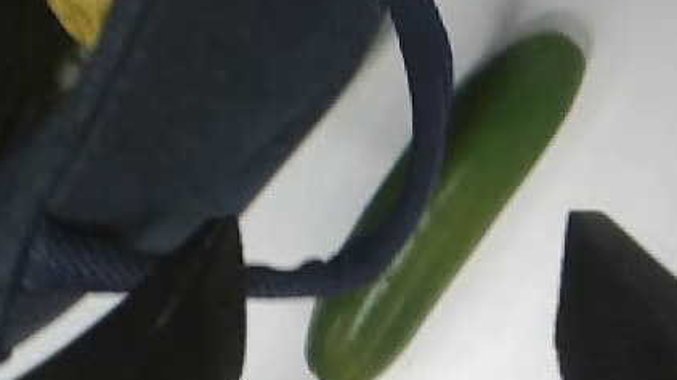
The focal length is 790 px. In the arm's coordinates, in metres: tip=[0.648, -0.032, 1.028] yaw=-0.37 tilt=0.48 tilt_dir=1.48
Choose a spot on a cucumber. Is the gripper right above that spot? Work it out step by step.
Cucumber: pixel (454, 206)
Spot straight below the gripper: (461, 183)
Offset right in the image ≈ -0.003 m
Offset up in the image ≈ -0.010 m
Image right, in the arm's axes = (cos(yaw), sin(yaw)) = (cos(-0.37), sin(-0.37)) = (0.932, -0.362)
Image up, in the arm's axes = (-sin(yaw), cos(yaw)) = (0.362, 0.932)
Move = offset right × image right + offset up × image up = -0.003 × (0.932, -0.362) + (-0.010) × (0.362, 0.932) = (-0.006, -0.008) m
New position = tip + move = (0.648, -0.032) + (-0.006, -0.008) = (0.642, -0.040) m
Length of the move = √((-0.006)² + (-0.008)²) = 0.010 m
Lined up (within 0.02 m)? 0.010 < 0.02, so yes
